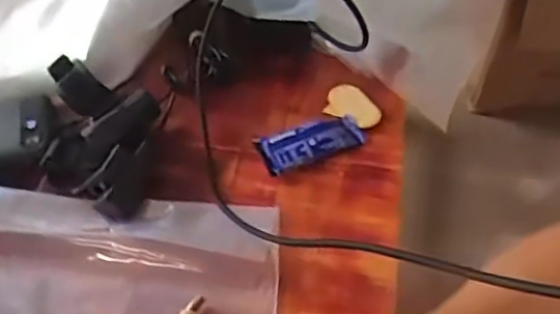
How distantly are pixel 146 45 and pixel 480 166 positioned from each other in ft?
3.233

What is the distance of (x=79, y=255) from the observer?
0.515 metres

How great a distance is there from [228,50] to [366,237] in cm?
23.7

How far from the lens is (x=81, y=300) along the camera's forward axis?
0.501m

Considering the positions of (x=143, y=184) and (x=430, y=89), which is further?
(x=430, y=89)

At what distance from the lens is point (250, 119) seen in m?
0.609

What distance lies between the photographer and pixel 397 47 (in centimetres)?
61.8

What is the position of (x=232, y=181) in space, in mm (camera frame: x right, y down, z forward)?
(-42, 22, 567)

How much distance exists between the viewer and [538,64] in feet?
4.552

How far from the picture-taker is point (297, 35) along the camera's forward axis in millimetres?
641

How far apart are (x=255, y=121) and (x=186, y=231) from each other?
142 mm

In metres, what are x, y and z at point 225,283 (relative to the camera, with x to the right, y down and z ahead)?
(-0.043, 0.100, 0.499)

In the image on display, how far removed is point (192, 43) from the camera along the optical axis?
633 mm

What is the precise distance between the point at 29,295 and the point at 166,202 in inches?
5.24

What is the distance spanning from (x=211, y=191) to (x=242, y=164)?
41 millimetres

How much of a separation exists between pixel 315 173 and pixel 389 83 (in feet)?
0.394

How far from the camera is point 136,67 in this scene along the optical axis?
0.629 metres

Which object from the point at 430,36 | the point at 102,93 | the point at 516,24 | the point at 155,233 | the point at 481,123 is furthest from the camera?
the point at 481,123

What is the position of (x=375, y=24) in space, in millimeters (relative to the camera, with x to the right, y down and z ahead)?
(91, -126, 621)

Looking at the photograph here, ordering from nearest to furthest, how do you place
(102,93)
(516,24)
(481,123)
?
(102,93)
(516,24)
(481,123)

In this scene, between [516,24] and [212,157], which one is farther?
[516,24]

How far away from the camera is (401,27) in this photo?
2.093 feet
